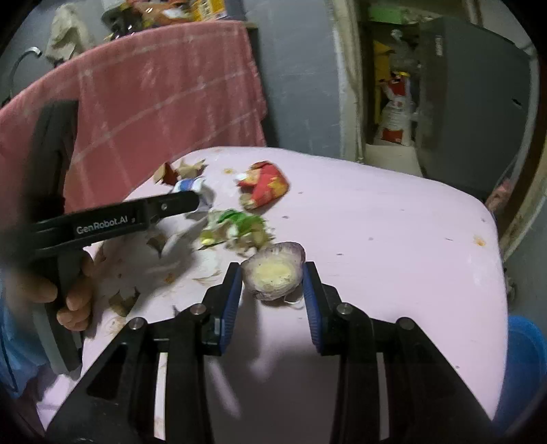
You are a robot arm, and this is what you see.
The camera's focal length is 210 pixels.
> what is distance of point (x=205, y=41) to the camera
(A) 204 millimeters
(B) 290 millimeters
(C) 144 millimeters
B
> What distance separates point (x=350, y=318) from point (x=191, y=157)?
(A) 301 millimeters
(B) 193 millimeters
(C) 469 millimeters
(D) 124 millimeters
A
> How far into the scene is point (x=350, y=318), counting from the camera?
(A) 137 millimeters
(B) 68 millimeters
B
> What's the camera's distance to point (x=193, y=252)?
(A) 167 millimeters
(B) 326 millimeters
A
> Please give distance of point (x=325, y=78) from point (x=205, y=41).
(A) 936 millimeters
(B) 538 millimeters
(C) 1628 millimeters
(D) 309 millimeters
D
